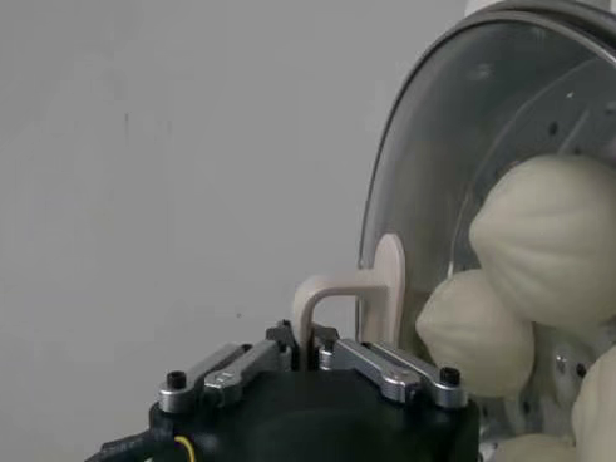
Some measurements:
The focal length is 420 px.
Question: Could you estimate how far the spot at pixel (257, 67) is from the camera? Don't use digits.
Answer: Eighteen inches

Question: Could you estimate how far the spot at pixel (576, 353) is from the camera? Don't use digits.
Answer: Eight inches

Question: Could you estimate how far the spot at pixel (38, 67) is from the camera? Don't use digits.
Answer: Eighteen inches

